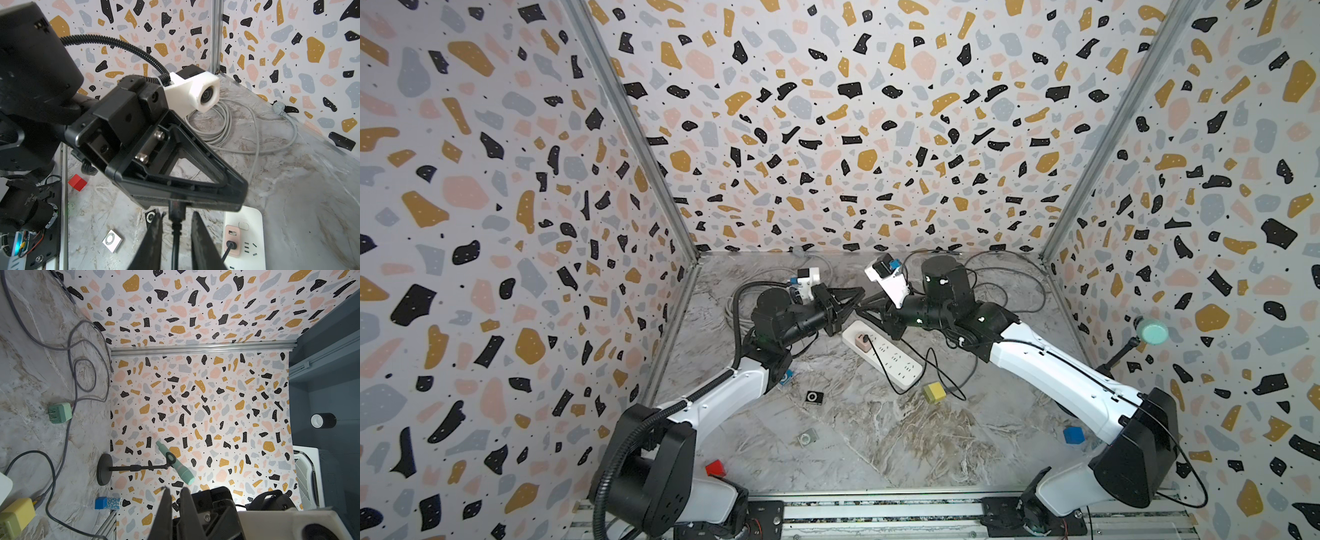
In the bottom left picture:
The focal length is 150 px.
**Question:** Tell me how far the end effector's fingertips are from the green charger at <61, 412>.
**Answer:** 37.5 centimetres from the fingertips.

